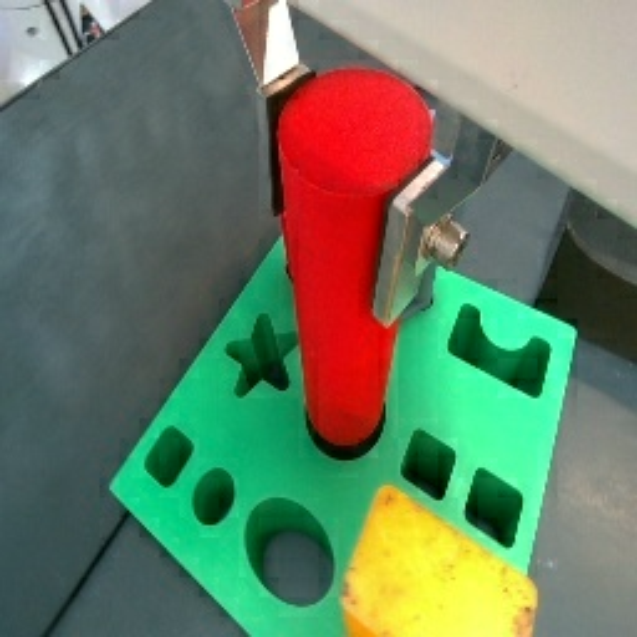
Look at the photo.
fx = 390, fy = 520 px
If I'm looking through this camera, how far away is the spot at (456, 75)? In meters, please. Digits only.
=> 0.073
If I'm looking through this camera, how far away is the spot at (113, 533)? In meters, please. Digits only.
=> 0.282
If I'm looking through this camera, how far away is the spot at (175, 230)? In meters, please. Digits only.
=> 0.324
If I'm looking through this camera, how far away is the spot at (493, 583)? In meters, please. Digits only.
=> 0.112
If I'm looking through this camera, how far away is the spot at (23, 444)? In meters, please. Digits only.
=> 0.254
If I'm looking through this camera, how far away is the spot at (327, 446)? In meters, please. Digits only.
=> 0.237
